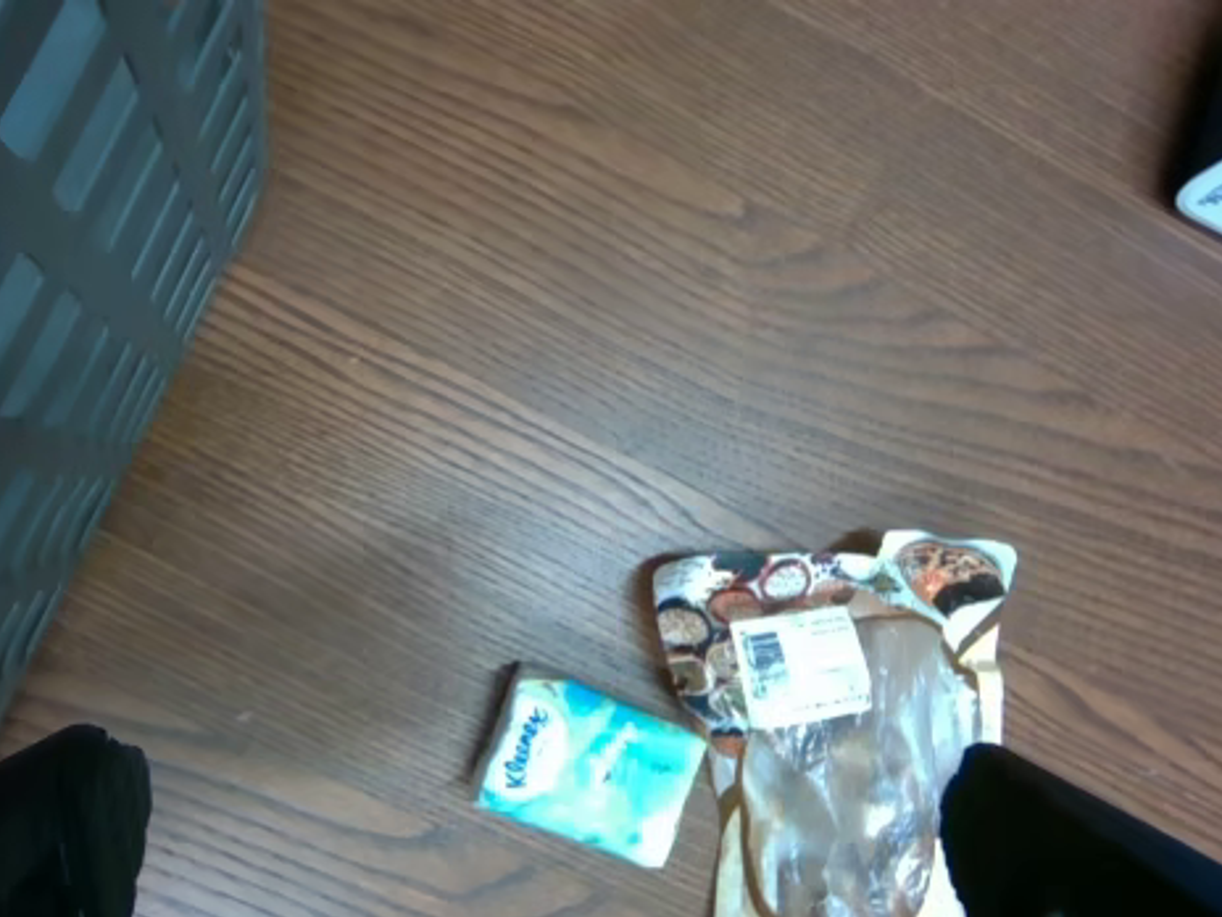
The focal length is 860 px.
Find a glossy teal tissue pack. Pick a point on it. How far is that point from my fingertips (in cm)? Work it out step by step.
Where the fingertips would meet: at (526, 780), depth: about 9.5 cm
Glossy teal tissue pack: at (588, 765), depth: about 30.9 cm
Ahead = object depth - fingertip depth = 30.9 - 9.5 = 21.4 cm
Right of the fingertips: about 2.0 cm
Down from the fingertips: about 7.1 cm
Straight-line distance = sqrt(ahead^2 + right^2 + down^2) = sqrt(21.4^2 + 2.0^2 + 7.1^2) = 22.6 cm
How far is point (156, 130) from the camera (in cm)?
18.8
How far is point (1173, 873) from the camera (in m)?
0.07
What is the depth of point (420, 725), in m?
0.33
